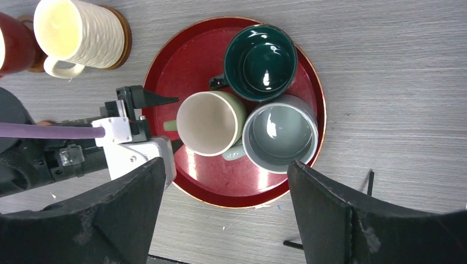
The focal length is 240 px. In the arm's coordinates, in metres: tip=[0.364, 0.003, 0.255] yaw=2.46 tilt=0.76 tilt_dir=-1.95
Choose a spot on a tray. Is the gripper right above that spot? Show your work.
Tray: at (237, 201)
Going straight down, the gripper lands at: (268, 123)
Gap right in the picture ≈ -0.051 m
Gap up in the picture ≈ -0.137 m
Picture right, in the arm's axes = (cos(yaw), sin(yaw)) = (cos(2.46), sin(2.46)) = (-0.777, 0.630)
Picture up, in the arm's axes = (-sin(yaw), cos(yaw)) = (-0.630, -0.777)
Move = gap right · picture right + gap up · picture up = -0.051 · (-0.777, 0.630) + (-0.137) · (-0.630, -0.777) = (0.126, 0.074) m
Goal = tip + move = (0.364, 0.003) + (0.126, 0.074) = (0.490, 0.077) m
Distance to move = √(0.126² + 0.074²) = 0.146 m
Lined up (within 0.02 m)? 0.146 ≥ 0.02, so no
